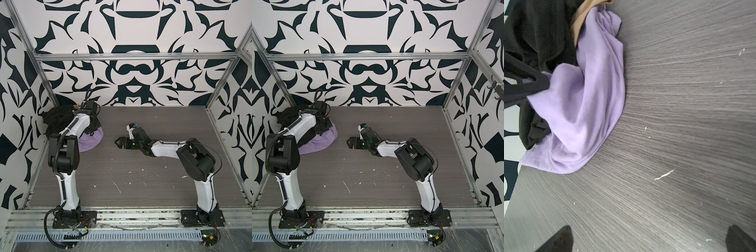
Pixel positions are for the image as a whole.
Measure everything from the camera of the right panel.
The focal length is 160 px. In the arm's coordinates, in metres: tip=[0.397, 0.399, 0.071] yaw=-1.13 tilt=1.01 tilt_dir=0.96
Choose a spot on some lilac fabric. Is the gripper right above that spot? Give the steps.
Lilac fabric: pixel (594, 98)
Spot straight below the gripper: (687, 224)
Error right in the image ≈ -0.095 m
Error up in the image ≈ 0.132 m
Image right, in the arm's axes = (cos(yaw), sin(yaw)) = (cos(-1.13), sin(-1.13)) = (0.427, -0.904)
Image up, in the arm's axes = (-sin(yaw), cos(yaw)) = (0.904, 0.427)
Move = error right * image right + error up * image up = -0.095 * (0.427, -0.904) + 0.132 * (0.904, 0.427) = (0.079, 0.142) m
Target = tip + move = (0.397, 0.399) + (0.079, 0.142) = (0.476, 0.541) m
Length of the move = sqrt(0.079^2 + 0.142^2) = 0.162 m
Lined up (within 0.02 m)? 0.162 >= 0.02, so no
